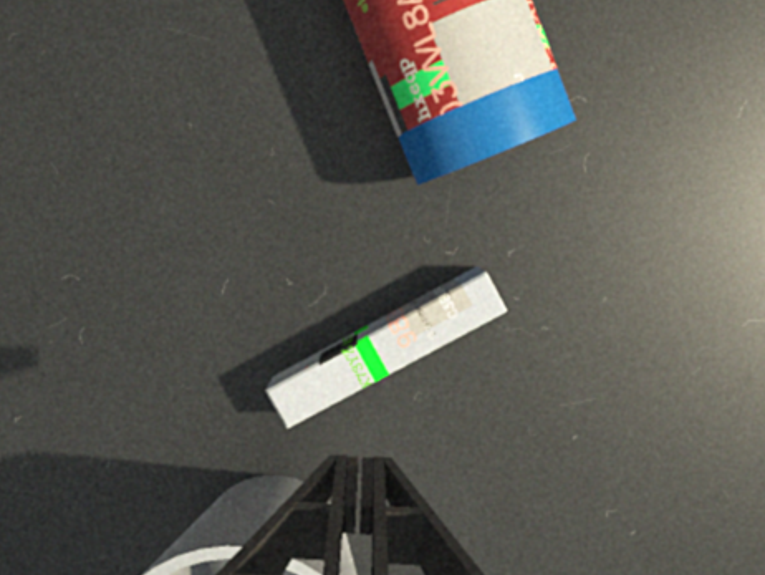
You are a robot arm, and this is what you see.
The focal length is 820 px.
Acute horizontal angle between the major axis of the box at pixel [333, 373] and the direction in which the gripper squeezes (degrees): 31
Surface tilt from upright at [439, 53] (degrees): 71
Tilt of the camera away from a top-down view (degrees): 7
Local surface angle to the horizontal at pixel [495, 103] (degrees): 2
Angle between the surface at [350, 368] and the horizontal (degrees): 0
